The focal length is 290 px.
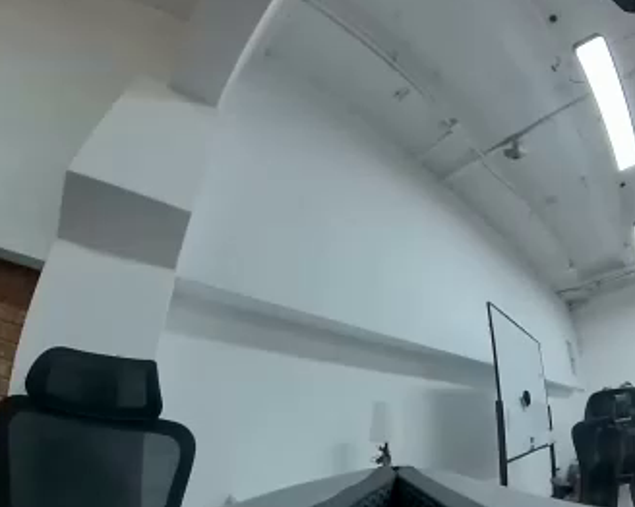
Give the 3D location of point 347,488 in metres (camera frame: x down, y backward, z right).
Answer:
(0.079, -0.079, 0.006)

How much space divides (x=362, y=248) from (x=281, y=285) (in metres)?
0.56

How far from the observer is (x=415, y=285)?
1712 mm

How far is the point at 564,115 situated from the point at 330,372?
2.82 m

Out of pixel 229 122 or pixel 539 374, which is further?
pixel 539 374

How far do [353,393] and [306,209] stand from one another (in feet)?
3.10

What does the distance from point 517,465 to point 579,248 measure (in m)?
3.13

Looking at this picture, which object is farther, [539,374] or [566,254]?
[566,254]

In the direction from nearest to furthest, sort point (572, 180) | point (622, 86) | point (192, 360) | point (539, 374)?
1. point (192, 360)
2. point (622, 86)
3. point (539, 374)
4. point (572, 180)

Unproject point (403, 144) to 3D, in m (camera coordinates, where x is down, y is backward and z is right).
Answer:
(-0.932, -2.368, 0.676)

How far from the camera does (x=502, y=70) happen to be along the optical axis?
1.78 metres

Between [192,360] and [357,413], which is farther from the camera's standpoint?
[357,413]

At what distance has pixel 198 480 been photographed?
2.795 feet

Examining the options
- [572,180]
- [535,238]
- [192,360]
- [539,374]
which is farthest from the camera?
[535,238]

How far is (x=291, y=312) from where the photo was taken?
4.089 feet

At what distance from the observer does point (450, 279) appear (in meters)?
1.96

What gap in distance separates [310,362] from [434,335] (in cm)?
80.3

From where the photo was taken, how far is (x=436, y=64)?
6.256 feet

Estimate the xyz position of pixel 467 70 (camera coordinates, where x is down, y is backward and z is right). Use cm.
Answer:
(-139.9, -186.9, 100.0)

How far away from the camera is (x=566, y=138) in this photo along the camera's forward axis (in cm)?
209.9

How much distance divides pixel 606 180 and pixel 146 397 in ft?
13.22

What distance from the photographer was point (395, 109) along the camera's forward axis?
2.14 m

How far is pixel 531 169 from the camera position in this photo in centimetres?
244.7
